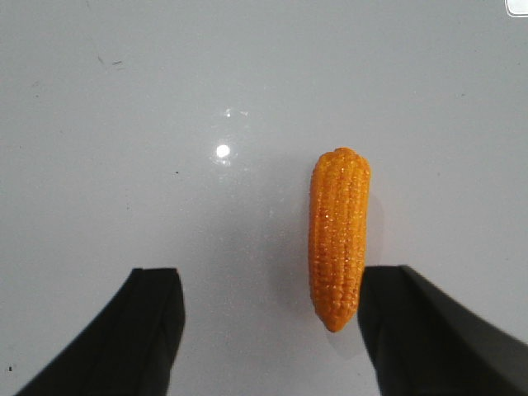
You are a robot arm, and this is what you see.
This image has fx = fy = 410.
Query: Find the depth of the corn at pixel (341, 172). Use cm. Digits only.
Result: 30.8
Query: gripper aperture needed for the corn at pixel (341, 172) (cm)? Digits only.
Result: 4.1
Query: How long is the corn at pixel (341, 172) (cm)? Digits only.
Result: 13.7
